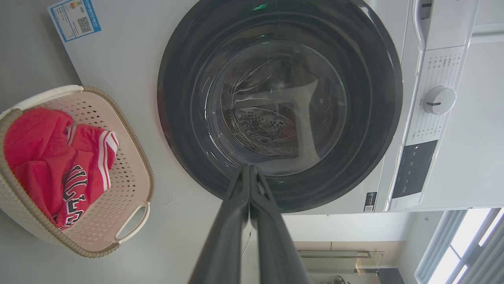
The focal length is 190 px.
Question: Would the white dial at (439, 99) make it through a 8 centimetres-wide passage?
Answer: Yep

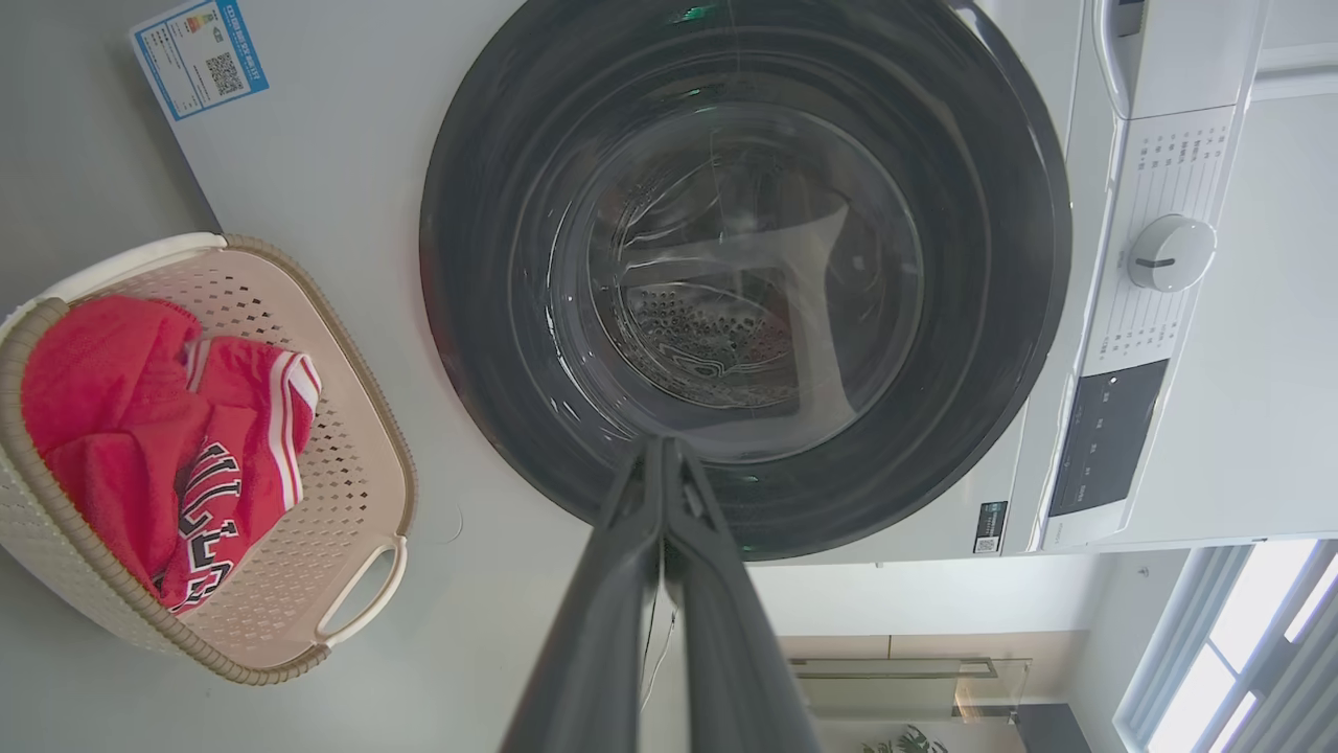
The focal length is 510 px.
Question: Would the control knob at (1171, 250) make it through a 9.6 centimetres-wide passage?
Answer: Yep

